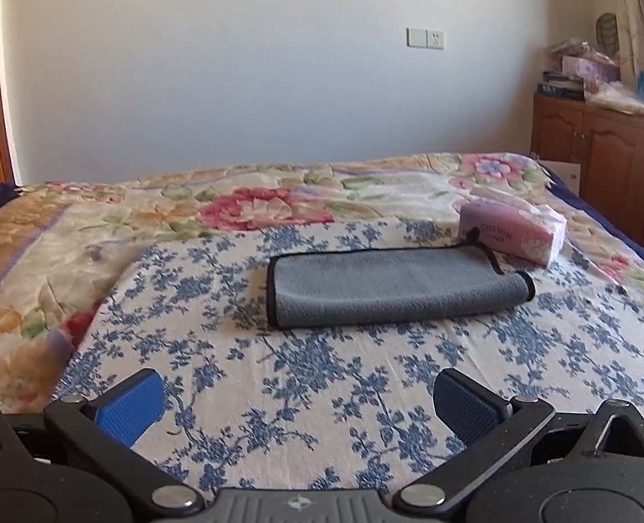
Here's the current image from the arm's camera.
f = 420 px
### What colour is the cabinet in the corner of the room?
The cabinet is reddish-brown.

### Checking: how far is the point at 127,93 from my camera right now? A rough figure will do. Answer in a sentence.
The point at 127,93 is at a depth of 152 cm.

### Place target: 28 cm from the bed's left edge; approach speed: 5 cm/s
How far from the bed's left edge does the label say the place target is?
The label puts the place target 28 cm from the bed's left edge.

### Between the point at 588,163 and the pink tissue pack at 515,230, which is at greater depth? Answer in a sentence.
Between the pink tissue pack at 515,230 and the point at 588,163, the one that lies farther from the camera is the point at 588,163.

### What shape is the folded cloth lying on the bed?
Roughly rectangular

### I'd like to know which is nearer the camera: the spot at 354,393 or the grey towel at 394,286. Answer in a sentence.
The spot at 354,393 and the grey towel at 394,286 differ in depth, and the closer of them is the spot at 354,393.

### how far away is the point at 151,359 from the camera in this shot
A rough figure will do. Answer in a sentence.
From the look of it, the point at 151,359 is 36 cm from the camera.

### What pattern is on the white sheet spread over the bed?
Blue flowers and leafy sprigs

